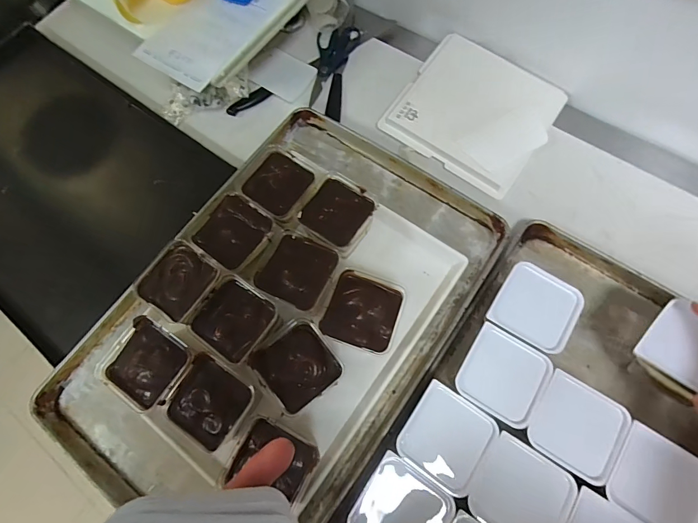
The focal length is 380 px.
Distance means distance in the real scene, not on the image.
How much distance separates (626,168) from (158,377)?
74.2cm

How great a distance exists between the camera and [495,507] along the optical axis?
41.6 cm

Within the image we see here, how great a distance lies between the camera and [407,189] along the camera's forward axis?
0.607 m

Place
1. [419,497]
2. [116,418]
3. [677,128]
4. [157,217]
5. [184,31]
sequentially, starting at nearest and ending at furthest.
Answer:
[419,497] → [116,418] → [184,31] → [677,128] → [157,217]

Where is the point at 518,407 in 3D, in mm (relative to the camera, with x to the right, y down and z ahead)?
(198, 170, 448)

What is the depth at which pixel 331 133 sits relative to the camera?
25.59 inches

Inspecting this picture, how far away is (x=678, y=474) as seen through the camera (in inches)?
16.32

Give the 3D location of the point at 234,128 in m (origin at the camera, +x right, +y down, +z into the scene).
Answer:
(-0.216, -0.249, 0.718)

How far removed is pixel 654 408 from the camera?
0.507 meters

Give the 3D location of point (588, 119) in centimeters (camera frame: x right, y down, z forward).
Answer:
(41.4, -24.6, 66.3)

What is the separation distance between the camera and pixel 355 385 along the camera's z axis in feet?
1.772

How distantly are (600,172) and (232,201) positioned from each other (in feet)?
1.895

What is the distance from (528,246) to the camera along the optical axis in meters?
0.586

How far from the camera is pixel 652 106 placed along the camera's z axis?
2.307ft

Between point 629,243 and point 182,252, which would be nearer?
point 182,252

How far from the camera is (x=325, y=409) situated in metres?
0.536

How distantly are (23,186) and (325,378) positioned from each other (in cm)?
63.9

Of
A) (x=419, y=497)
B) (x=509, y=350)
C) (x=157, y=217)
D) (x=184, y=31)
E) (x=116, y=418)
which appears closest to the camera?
(x=419, y=497)

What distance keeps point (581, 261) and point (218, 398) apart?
0.543 metres

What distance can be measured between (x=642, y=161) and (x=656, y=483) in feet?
1.618

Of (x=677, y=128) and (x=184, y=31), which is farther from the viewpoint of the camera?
(x=677, y=128)

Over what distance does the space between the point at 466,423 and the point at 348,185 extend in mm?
335

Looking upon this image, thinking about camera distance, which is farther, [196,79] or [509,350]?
[196,79]
